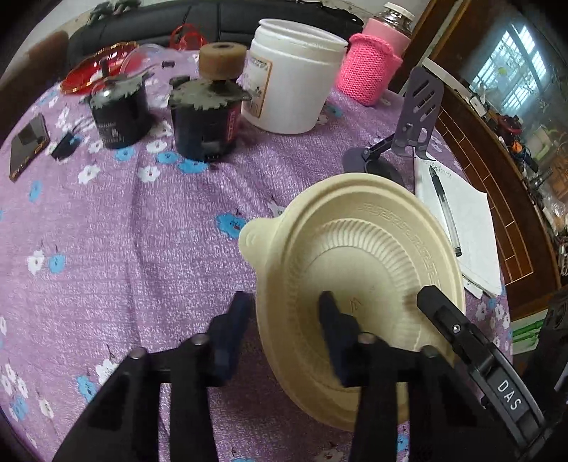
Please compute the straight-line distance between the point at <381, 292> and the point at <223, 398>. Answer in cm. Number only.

13.0

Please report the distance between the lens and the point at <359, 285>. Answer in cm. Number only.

14.5

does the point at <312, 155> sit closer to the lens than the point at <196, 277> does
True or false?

false

